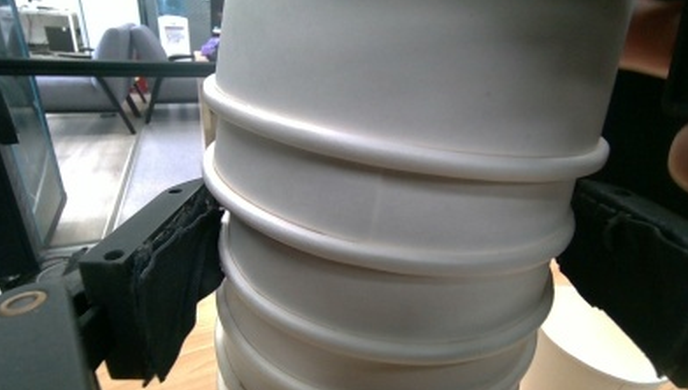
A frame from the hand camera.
Looking through the camera, the spot at x=532, y=197 is about 0.06 m away.
The vector from the spot at x=44, y=160 to the spot at x=162, y=9 has a length of 3.22 m.
For the spot at x=218, y=188 versus the spot at x=162, y=9, the deeper object is the spot at x=162, y=9.
